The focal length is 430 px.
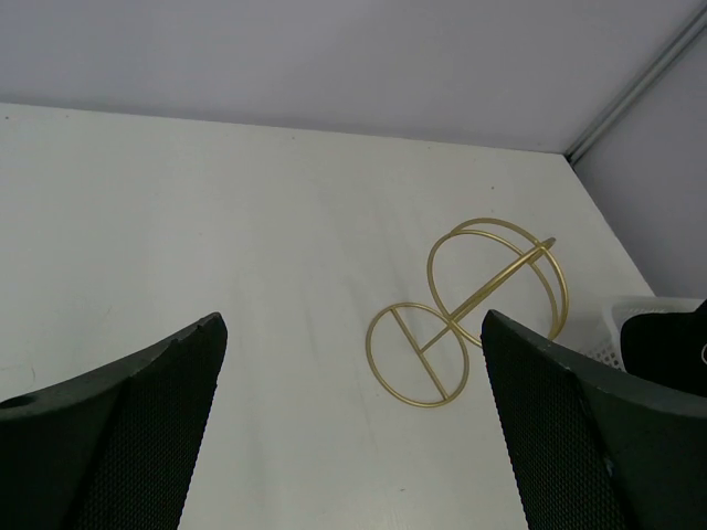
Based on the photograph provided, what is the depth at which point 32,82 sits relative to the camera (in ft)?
1.90

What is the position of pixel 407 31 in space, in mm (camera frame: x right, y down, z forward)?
(77, -366, 658)

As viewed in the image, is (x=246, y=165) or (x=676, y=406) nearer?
(x=676, y=406)

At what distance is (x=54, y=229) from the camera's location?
19.74 inches

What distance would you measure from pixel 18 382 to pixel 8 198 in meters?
0.24

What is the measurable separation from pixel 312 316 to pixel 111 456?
46.7 centimetres

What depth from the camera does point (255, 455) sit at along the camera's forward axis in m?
0.43

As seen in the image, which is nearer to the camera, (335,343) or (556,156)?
(335,343)

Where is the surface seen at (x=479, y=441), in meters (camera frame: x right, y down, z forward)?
(0.150, 0.210, 0.523)

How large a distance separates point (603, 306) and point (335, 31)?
546 millimetres

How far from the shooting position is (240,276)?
546mm

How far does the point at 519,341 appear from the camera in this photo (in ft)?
0.38

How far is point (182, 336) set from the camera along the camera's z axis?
118mm

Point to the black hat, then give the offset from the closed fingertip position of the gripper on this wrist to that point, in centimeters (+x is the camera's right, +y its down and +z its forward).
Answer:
(676, 349), offset (38.2, 7.8, 35.7)

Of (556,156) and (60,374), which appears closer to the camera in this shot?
(60,374)

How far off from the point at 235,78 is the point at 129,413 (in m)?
0.66

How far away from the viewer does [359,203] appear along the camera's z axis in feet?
2.25

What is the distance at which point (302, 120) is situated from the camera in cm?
74.6
